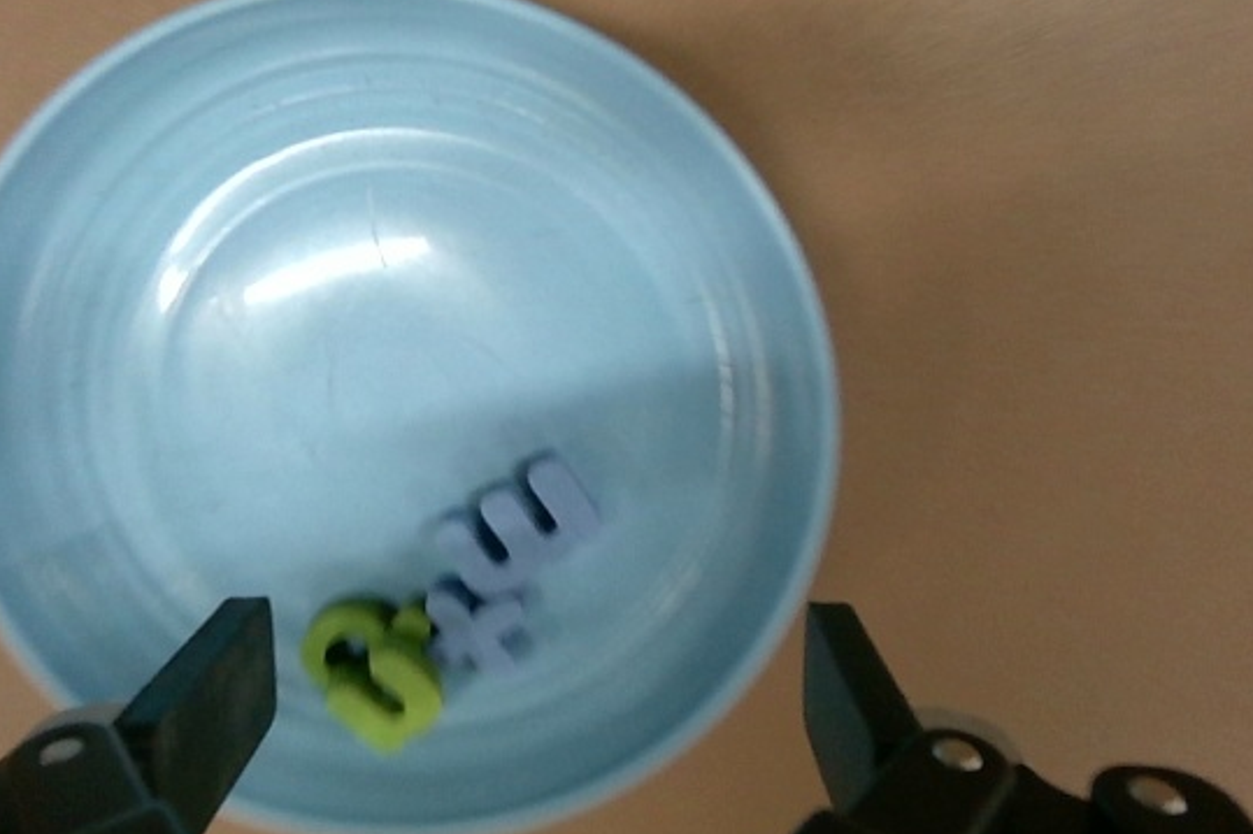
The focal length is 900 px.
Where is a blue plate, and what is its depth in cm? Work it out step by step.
Location: (196, 279)
Endpoints: (12, 149), (762, 662)
Apparent span = sqrt((762 - 12)**2 + (662 - 149)**2) = 909 px
True span ~ 19.7 cm
Distance = focal length * true span / apparent span = 900 * 19.7 / 909 = 19.5 cm
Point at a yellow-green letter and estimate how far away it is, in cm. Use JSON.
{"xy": [375, 667], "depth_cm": 21.5}
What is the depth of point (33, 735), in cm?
10.5
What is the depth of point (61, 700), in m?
0.206
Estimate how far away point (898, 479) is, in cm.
22.8
